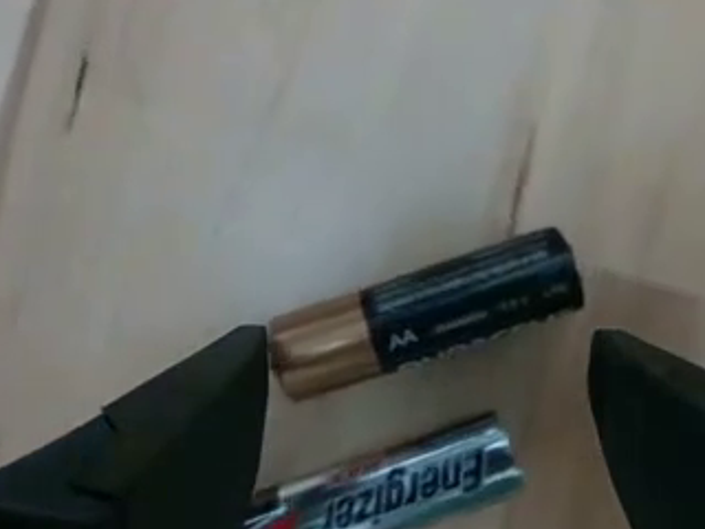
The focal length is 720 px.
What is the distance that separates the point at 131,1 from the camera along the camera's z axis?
0.433ft

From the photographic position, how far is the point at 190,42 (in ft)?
0.428

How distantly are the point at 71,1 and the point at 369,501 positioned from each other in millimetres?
105

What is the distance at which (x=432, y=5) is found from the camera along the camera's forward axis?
0.127m

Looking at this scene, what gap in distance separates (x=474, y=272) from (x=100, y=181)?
2.75 inches

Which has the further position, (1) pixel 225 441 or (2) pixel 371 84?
(2) pixel 371 84

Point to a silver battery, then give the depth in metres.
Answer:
(377, 499), 0.115 metres

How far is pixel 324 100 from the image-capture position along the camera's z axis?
0.128m

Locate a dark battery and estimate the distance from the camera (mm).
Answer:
(426, 309), 111 mm

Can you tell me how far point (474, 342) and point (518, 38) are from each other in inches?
2.17

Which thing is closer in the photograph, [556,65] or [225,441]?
[225,441]

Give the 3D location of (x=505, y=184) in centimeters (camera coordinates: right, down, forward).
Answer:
(2.7, -1.4, 12.4)

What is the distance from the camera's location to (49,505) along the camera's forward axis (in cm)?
5.8

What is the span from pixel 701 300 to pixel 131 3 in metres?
0.115

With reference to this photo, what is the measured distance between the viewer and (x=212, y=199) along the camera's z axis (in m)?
0.129

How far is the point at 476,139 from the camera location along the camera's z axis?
12.5cm

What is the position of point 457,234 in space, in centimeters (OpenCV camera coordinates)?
(1.8, -0.5, 12.5)

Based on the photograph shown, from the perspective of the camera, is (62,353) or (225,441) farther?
(62,353)

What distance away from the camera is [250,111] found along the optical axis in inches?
5.08
